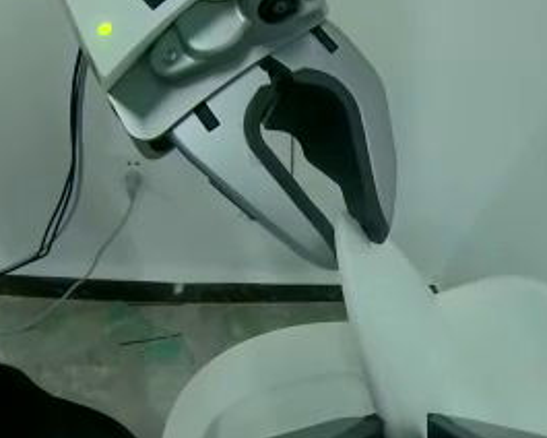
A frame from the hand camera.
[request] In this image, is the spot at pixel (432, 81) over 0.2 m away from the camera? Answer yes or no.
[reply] Yes.
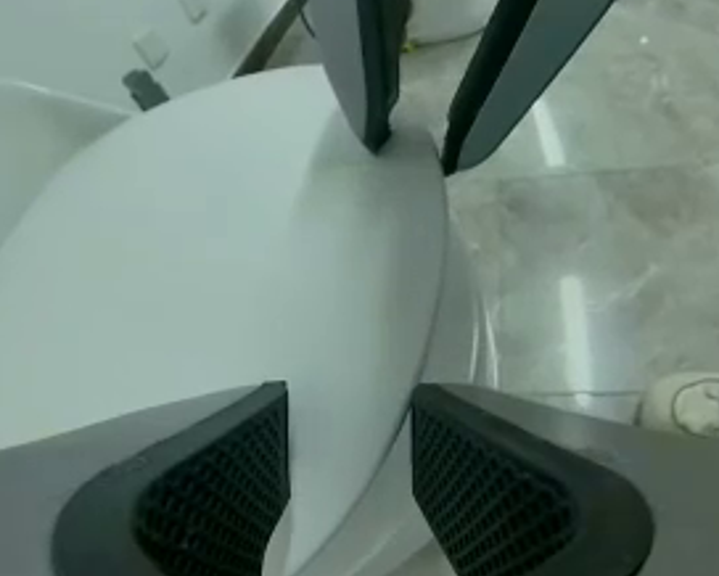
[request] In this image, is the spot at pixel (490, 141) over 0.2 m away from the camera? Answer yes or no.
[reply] No.
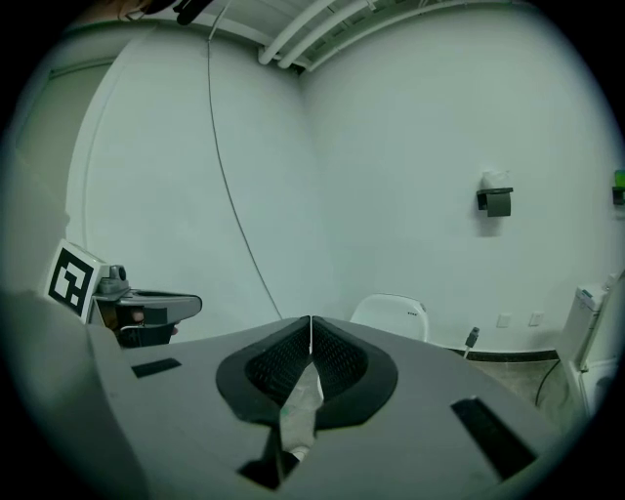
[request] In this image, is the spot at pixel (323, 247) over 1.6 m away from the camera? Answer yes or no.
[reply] No.
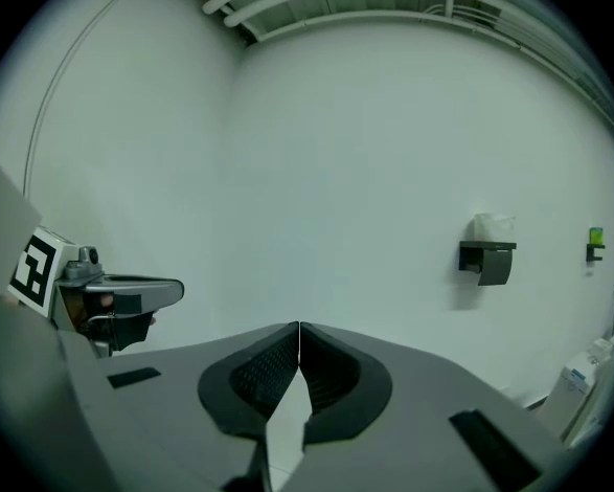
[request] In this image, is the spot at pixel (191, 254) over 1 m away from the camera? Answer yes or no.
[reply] No.
